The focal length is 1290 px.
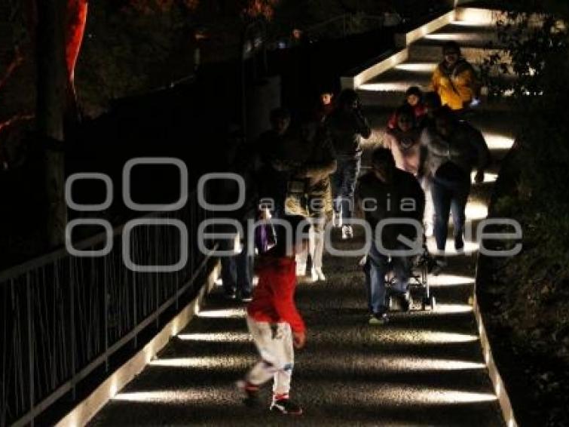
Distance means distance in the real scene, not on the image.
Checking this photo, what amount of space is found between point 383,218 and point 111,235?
298 cm

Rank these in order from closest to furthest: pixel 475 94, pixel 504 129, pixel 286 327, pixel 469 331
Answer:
1. pixel 286 327
2. pixel 469 331
3. pixel 475 94
4. pixel 504 129

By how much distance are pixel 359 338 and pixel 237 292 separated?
2127 millimetres

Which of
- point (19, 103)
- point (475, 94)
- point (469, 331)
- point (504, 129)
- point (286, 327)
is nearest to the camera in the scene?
point (286, 327)

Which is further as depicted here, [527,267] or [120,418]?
[527,267]

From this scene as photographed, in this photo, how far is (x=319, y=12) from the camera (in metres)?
50.4

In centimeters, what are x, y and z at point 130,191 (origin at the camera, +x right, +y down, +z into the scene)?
(-248, -36, 2078)

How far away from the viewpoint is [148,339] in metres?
12.2

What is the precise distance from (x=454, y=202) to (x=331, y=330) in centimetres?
283

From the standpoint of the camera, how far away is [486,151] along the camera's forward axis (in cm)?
1495

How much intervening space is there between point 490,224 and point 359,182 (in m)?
2.67

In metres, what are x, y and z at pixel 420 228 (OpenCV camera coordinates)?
(1.37, 0.15, 12.98)

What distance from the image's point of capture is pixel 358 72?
967 inches

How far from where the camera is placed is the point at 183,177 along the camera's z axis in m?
15.8

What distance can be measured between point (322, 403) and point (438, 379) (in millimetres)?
1251

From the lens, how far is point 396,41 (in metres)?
28.7

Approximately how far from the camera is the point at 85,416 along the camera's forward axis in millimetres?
10094

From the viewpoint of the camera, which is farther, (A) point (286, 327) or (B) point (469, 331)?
(B) point (469, 331)

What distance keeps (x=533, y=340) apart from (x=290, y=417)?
8.89ft

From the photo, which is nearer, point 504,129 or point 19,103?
point 504,129

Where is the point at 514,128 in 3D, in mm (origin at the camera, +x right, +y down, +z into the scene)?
(3779, -1394, 21285)

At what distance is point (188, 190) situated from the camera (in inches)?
615

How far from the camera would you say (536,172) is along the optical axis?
10964 mm
